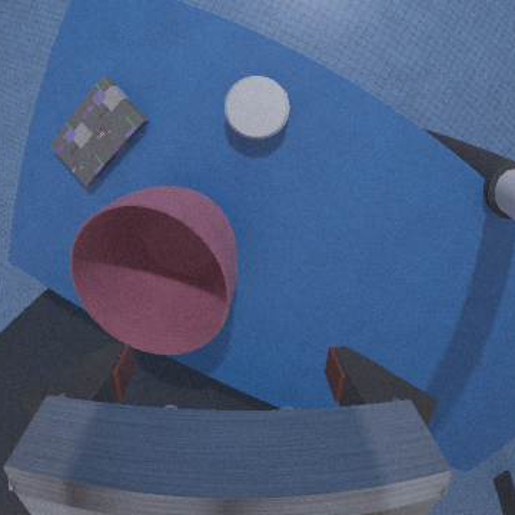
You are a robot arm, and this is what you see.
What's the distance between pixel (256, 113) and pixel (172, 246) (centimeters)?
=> 25.6 cm
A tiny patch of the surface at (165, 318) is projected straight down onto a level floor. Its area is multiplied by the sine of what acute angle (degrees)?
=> 7°
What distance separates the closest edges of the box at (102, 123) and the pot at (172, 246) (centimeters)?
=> 7.8 cm
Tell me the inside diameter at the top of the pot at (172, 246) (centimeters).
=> 20.5 cm
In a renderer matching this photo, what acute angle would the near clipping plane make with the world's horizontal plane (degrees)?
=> 27°
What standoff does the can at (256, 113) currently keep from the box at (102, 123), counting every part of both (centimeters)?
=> 12.1 cm
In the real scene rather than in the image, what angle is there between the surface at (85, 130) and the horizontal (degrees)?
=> 0°
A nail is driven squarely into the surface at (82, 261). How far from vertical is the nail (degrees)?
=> 89°
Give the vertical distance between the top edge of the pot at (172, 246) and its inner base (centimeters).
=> 16.5 cm
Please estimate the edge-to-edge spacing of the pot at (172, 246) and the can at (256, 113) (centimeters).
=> 9.6 cm
